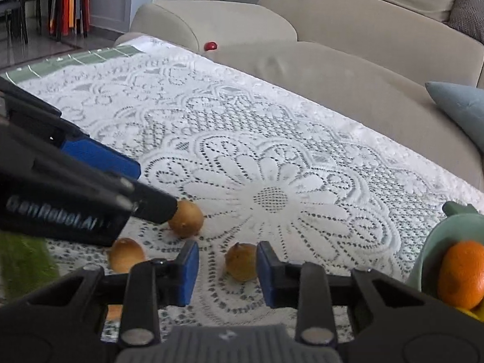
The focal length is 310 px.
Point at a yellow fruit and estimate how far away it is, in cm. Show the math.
Position in the image: (240, 257)
Edges: (240, 243), (240, 281)
Size in pixels = 281 - 243 = 38 px
True size ≈ 2.5 cm
Depth = focal length × true size / size in pixels = 310 × 2.5 / 38 = 20.4 cm
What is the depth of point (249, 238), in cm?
23.4
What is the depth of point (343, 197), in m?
0.297
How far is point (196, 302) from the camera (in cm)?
18.1
